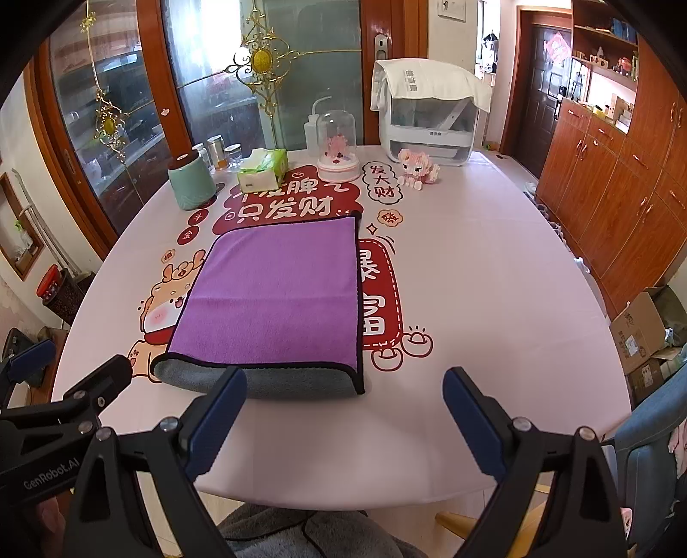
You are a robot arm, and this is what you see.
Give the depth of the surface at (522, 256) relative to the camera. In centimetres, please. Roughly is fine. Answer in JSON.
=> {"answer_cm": 42}
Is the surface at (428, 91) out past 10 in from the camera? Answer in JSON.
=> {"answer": true}
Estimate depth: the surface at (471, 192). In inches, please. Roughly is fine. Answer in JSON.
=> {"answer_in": 22}
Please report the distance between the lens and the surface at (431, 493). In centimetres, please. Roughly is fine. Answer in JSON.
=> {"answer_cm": 21}
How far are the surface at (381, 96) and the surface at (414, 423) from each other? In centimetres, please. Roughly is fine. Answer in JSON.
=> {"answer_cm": 66}
